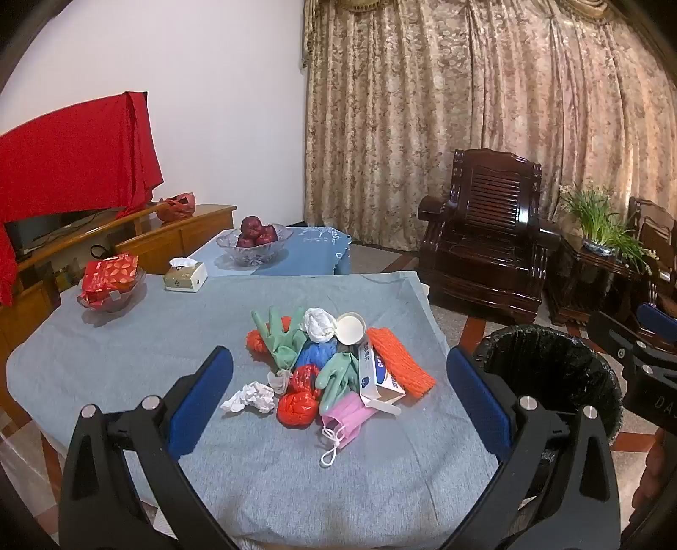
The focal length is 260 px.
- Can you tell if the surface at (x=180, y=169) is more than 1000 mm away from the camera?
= Yes.
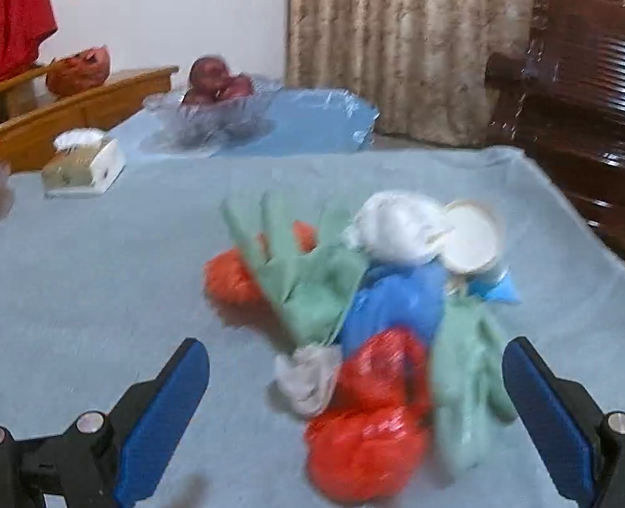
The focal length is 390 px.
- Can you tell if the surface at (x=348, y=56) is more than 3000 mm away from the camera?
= No.
